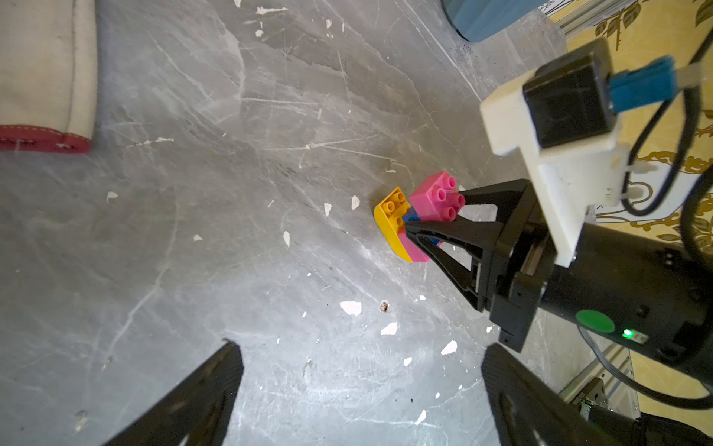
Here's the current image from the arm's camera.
Prompt: Tell me how far it is between the point at <67, 266> and the point at <344, 216>.
A) 17.4 cm
B) 12.4 cm
C) 34.4 cm
D) 24.5 cm
Response: A

Prompt: From this vantage point, how far off is the point at <363, 363>?
A) 22.1 cm
B) 9.7 cm
C) 33.5 cm
D) 14.6 cm
Response: A

Prompt: The point at <140, 113> — depth?
A) 15.9 cm
B) 8.1 cm
C) 31.4 cm
Response: A

Prompt: Depth estimate for the point at <344, 216>, please.
A) 13.2 cm
B) 23.0 cm
C) 7.6 cm
Response: B

Prompt: Any idea how far the point at <363, 363> is from the point at <528, 313>?
A) 28.3 cm
B) 13.9 cm
C) 57.6 cm
Response: B

Prompt: Of the point at <362, 390> and the point at <528, 313>, which sits deeper in the scene?
A) the point at <528, 313>
B) the point at <362, 390>
Response: B

Prompt: Camera-to-point at <88, 430> range?
A) 13.2 cm
B) 20.4 cm
Response: A

